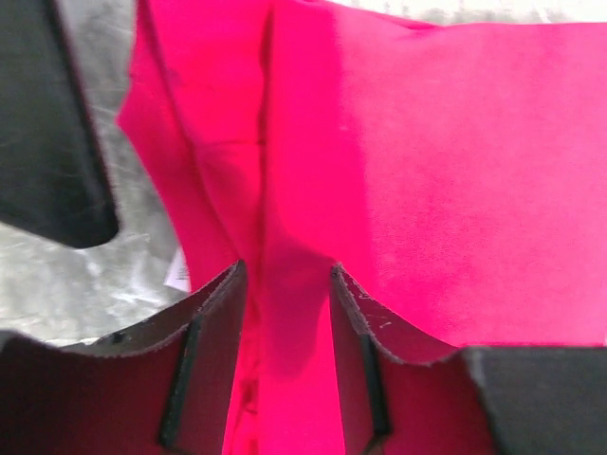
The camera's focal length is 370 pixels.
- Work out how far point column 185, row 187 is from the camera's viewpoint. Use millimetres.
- 152 mm.
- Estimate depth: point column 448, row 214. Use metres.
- 0.171 m.
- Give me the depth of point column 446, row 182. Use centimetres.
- 16.9 cm.
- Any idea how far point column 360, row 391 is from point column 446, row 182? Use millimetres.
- 124 mm.
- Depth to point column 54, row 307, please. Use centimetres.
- 15.5 cm.
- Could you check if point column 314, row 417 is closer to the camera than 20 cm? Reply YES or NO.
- YES.
